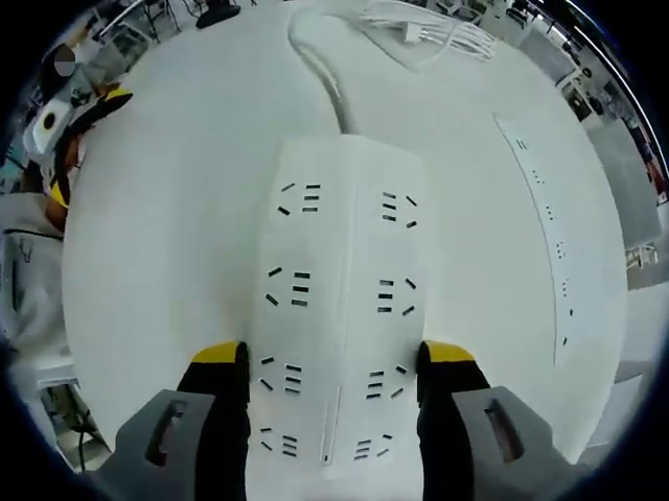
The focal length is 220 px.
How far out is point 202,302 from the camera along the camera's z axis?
4.70 inches

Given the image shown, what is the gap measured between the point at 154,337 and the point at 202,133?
0.166 metres

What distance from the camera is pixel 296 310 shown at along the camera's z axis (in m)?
0.102

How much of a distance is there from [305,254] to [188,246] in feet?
0.277

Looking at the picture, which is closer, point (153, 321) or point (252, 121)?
point (153, 321)

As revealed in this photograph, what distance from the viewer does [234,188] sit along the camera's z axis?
0.440ft

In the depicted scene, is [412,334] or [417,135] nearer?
[412,334]

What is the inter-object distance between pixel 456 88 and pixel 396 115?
112 mm

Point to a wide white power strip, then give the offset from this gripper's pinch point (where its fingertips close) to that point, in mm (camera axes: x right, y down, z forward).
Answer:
[339,303], offset (-8, -30, -26)

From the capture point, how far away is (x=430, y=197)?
138 mm

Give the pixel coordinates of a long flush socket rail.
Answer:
[549, 240]

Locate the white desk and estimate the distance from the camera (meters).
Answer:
(158, 262), 0.122 meters

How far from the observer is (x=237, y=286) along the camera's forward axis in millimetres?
123

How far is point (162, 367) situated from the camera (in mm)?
108

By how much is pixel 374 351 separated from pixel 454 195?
119 mm

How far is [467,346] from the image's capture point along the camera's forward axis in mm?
121

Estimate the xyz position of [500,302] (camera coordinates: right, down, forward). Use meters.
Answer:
(0.125, 0.040, 0.127)

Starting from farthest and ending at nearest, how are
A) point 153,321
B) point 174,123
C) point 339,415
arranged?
point 174,123, point 153,321, point 339,415

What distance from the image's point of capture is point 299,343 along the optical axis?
96mm

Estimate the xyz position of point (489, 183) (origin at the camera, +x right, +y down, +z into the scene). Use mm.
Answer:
(131, -55, 145)
